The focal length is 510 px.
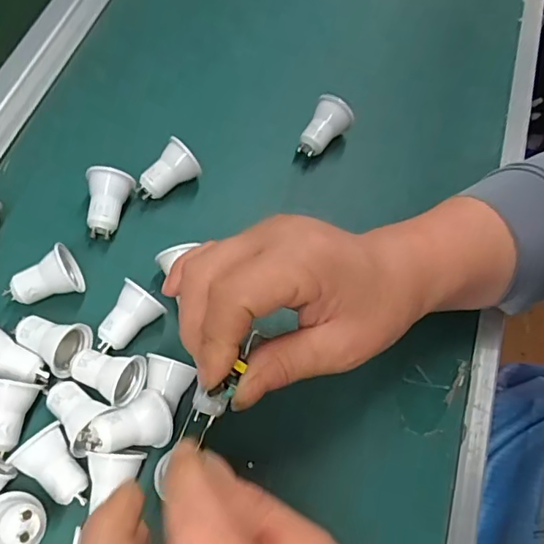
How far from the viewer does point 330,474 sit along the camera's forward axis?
0.310 metres

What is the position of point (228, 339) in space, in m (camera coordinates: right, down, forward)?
(-0.019, 0.029, 0.212)

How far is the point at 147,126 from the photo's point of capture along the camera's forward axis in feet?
1.456

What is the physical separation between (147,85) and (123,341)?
24.5cm

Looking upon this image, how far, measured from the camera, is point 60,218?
37.0cm

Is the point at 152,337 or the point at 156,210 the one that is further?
the point at 156,210

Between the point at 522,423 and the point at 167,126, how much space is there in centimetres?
38.5

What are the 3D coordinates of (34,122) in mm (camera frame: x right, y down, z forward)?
(-186, -116, 403)

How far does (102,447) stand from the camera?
0.262 meters

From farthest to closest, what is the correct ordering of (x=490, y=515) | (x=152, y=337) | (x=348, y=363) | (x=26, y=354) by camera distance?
(x=490, y=515)
(x=152, y=337)
(x=26, y=354)
(x=348, y=363)

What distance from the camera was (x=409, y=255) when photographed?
0.263m

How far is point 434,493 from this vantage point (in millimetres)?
309

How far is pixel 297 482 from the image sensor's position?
0.997ft

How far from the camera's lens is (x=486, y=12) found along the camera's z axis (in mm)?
530

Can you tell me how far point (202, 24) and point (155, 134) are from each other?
115mm

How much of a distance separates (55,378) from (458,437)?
254 mm

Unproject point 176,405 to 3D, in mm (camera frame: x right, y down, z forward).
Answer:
(-56, 78, 291)

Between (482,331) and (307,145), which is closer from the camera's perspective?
(482,331)

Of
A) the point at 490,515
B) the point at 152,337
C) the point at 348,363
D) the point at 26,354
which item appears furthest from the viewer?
the point at 490,515

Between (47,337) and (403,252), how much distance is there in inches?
8.35

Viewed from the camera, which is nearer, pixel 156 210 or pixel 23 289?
pixel 23 289

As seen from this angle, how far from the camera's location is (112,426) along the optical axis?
0.872 ft

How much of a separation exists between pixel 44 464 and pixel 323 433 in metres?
0.165
